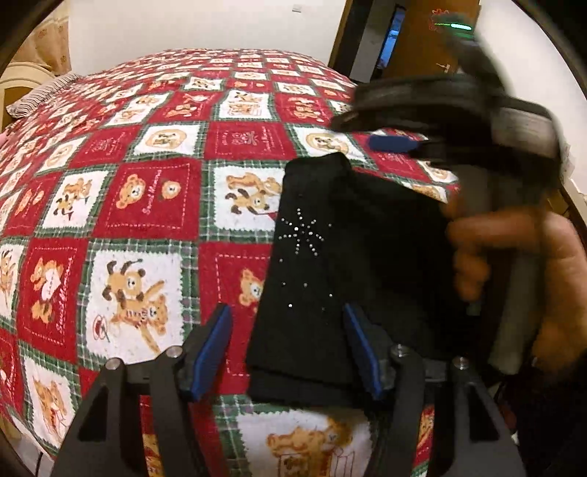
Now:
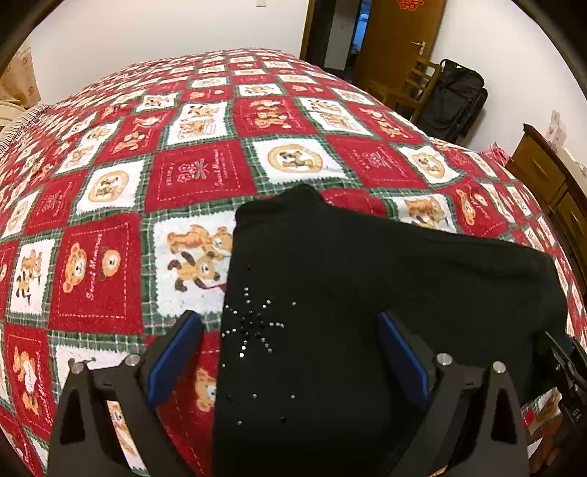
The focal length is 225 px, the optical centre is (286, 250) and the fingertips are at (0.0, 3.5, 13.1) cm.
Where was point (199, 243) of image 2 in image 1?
[253, 184]
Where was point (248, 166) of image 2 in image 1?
[290, 141]
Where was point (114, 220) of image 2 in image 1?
[176, 161]
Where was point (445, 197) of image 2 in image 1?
[445, 189]
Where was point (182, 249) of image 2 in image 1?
[238, 187]
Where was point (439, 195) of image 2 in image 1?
[439, 187]
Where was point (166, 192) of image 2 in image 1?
[222, 149]
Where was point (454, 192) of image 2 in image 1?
[453, 188]
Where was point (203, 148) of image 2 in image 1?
[252, 124]
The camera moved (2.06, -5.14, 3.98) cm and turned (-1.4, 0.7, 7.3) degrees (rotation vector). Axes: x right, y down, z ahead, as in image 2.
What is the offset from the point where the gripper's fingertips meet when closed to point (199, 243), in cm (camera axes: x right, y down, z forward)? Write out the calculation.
Match in image 1: (253, 184)
Lens distortion: small
Without the rotation = (253, 184) rotated by (1.4, -0.7, -7.3) degrees = (241, 183)
Parallax in y = 183 - 243 = -60 px
Pixels from centre = 183 - 250 = -67 px
Depth = (focal length * move down - pixels from centre * move ahead) / parallax = (225 * (-5.14) - (-67) * 3.98) / (-60) = (-1156.5 - (-266.66)) / (-60) = -889.84 / (-60) = 14.8 cm
Right of the camera: about -6.1 cm
Down from the camera: about -0.5 cm
From the fingertips = (right, down, depth) - fingertips = (-6.1, -0.5, 14.8) - (0.0, 3.5, 13.1) = (-6.1, -4.0, 1.7) cm
Would the fingertips close on that exact spot? no
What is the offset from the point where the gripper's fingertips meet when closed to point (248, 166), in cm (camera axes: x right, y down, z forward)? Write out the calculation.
Match in image 1: (290, 141)
Lens distortion: too large to triangulate
Depth: about 19.3 cm
Right of the camera: about -3.5 cm
Down from the camera: about -7.7 cm
From the fingertips = (right, down, depth) - fingertips = (-3.5, -7.7, 19.3) - (0.0, 3.5, 13.1) = (-3.5, -11.2, 6.2) cm
Would the fingertips close on that exact spot? no
